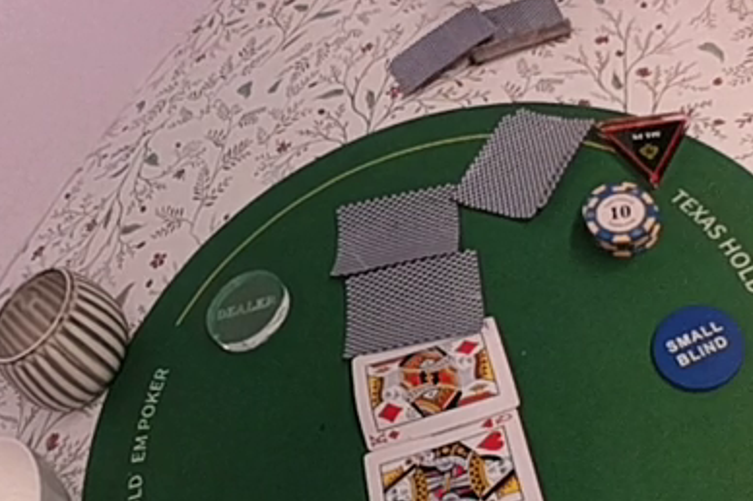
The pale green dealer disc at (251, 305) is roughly 0.059 meters across.
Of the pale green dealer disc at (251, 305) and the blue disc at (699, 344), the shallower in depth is the blue disc.
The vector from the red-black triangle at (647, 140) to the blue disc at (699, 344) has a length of 0.151 meters.
